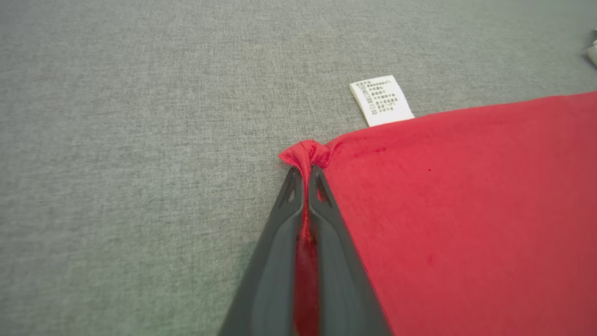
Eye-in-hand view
the surface at (501, 66) depth (from camera) ... 5.4 in.
the surface at (58, 87) depth from viewpoint ... 4.1 in.
Euclidean the surface at (83, 187)–the surface at (186, 314) ... 2.5 in.
direct distance the surface at (436, 105)–the surface at (501, 66) ... 2.6 in.
the surface at (264, 58) to the surface at (186, 314) depth separation ... 1.9 in.
